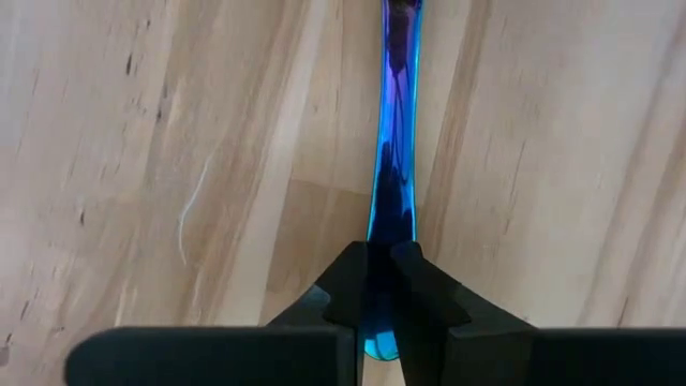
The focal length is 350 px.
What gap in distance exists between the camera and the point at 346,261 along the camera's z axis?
0.089 m

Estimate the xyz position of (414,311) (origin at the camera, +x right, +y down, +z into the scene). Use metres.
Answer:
(0.015, 0.025, 0.074)

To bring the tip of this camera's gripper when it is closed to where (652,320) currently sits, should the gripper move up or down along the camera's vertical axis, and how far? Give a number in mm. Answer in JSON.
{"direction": "down", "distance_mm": 19}

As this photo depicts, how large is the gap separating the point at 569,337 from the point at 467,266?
7.0 centimetres

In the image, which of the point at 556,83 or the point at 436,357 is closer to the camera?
the point at 436,357

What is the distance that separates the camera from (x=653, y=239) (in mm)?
104

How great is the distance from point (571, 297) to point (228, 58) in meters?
0.123

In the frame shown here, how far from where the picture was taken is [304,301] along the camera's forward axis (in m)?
0.067

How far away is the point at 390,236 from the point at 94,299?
0.088m

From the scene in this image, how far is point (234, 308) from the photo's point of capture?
0.335 ft

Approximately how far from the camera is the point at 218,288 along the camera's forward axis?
0.333 feet

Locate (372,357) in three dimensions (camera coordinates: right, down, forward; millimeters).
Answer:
(8, 47, 101)

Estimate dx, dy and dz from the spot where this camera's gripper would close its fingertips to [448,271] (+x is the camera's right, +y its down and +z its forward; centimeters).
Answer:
(2.0, 0.3, -0.6)

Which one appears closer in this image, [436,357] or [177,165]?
[436,357]

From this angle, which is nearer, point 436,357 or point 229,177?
point 436,357

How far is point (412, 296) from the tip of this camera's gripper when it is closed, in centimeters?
3.6

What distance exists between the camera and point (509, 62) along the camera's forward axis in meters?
0.099

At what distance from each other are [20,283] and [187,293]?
4.8cm

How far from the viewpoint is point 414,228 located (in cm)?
10.0

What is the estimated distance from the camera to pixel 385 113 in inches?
3.79

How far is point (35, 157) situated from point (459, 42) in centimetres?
12.4

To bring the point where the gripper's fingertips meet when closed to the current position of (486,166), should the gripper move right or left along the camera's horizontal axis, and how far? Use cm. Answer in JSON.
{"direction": "right", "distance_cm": 3.1}

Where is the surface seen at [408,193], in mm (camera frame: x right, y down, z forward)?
(18, -1, 99)

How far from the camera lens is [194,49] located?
96 mm
